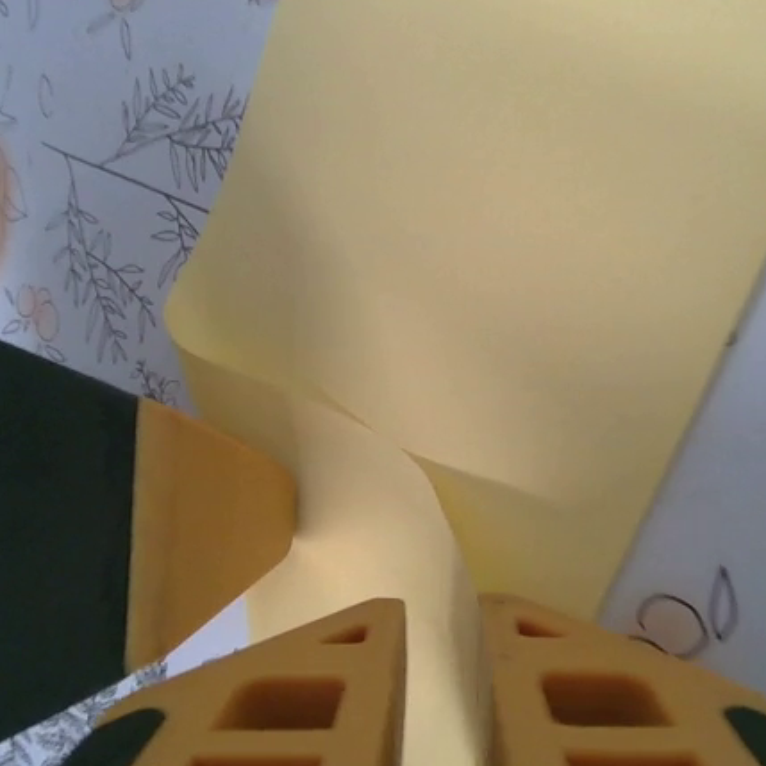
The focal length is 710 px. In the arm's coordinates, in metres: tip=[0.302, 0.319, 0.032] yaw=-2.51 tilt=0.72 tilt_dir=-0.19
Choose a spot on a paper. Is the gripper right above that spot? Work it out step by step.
Paper: at (543, 216)
Where the gripper would land: (499, 600)
Error right in the picture: about 0.009 m
Error up in the picture: about 0.058 m
Picture right, in the arm's axes = (cos(yaw), sin(yaw)) = (cos(-2.51), sin(-2.51)) = (-0.807, -0.590)
Picture up, in the arm's axes = (-sin(yaw), cos(yaw)) = (0.590, -0.807)
Move = error right * picture right + error up * picture up = 0.009 * (-0.807, -0.590) + 0.058 * (0.590, -0.807) = (0.027, -0.052) m
New position = tip + move = (0.302, 0.319) + (0.027, -0.052) = (0.329, 0.267) m
Length of the move = sqrt(0.027^2 + (-0.052)^2) = 0.059 m
Lined up (within 0.02 m)? 0.059 >= 0.02, so no
